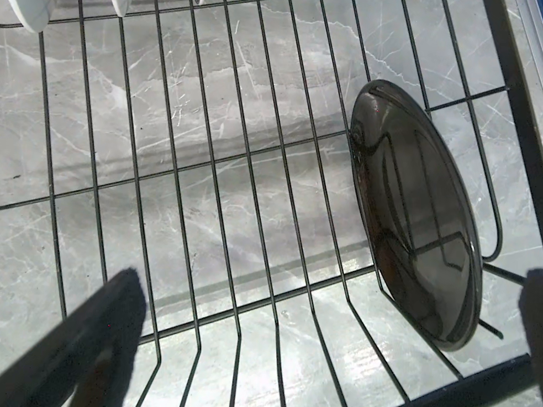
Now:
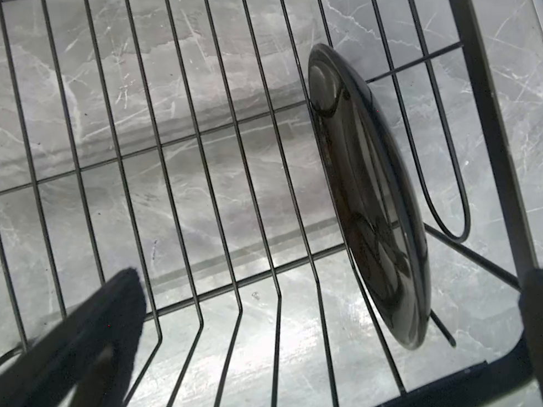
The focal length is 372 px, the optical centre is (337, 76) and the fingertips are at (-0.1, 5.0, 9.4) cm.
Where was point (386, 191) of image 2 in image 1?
[441, 205]
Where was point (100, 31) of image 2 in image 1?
[165, 53]
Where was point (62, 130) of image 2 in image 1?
[120, 141]
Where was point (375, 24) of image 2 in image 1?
[413, 67]
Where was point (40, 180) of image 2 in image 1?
[95, 186]
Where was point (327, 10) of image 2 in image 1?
[365, 53]
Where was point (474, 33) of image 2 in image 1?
[520, 78]
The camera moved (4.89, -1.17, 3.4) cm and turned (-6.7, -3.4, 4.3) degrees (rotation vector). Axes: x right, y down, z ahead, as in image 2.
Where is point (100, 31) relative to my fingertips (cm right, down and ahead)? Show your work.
Match in image 1: (165, 53)
Lens distortion: small
With the camera's turn undone = (165, 53) rotated by (6.7, 3.4, -4.3) degrees = (186, 22)
Parallax in x = 186 − 100 = 86 px
Pixels from centre = 186 − 337 = -151 px
Depth = (focal length × move right − pixels from centre × move ahead) ÷ parallax = (372 × 4.89 − (-151) × 3.4) ÷ 86 = (1819.08 − (-513.4)) ÷ 86 = 2332.48 ÷ 86 = 27.1 cm
Right of the camera ≈ -17.3 cm
Down from the camera ≈ -3.1 cm
Offset = (right, down, depth) − fingertips = (-17.3, -3.1, 27.1) − (-0.1, 5.0, 9.4) = (-17.2, -8.1, 17.7) cm
Is that point where the fingertips would close? no
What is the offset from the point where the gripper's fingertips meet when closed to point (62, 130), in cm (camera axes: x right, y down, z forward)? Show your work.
Match in image 1: (120, 141)
Lens distortion: small
With the camera's turn undone = (120, 141) rotated by (6.7, 3.4, -4.3) degrees = (155, 110)
Parallax in x = 155 − 62 = 93 px
Pixels from centre = 155 − 337 = -182 px
Depth = (focal length × move right − pixels from centre × move ahead) ÷ parallax = (372 × 4.89 − (-182) × 3.4) ÷ 93 = (1819.08 − (-618.8)) ÷ 93 = 2437.88 ÷ 93 = 26.2 cm
Right of the camera ≈ -19.4 cm
Down from the camera ≈ 3.6 cm
Offset = (right, down, depth) − fingertips = (-19.4, 3.6, 26.2) − (-0.1, 5.0, 9.4) = (-19.3, -1.4, 16.8) cm
Is that point where the fingertips would close? no
